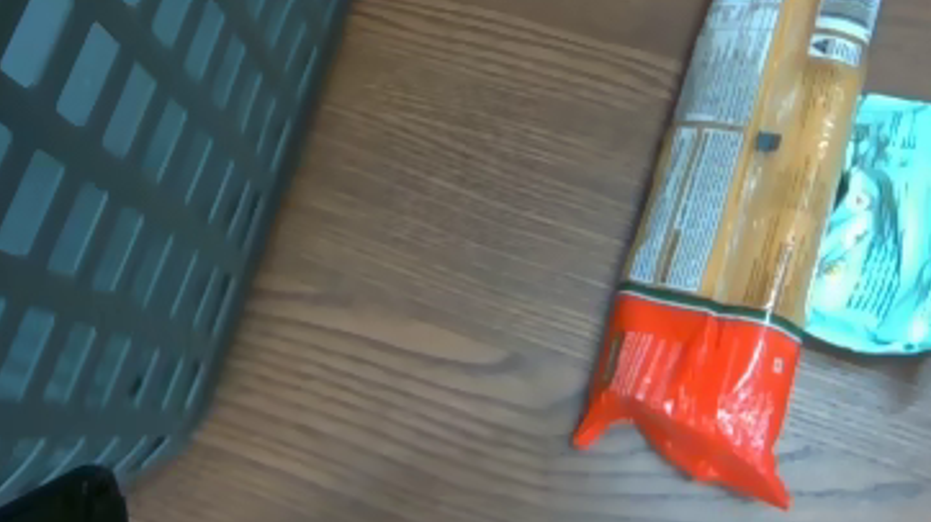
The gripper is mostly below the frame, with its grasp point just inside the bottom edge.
TCP-closest the long orange-red package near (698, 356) or the teal packet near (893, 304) ... The long orange-red package.
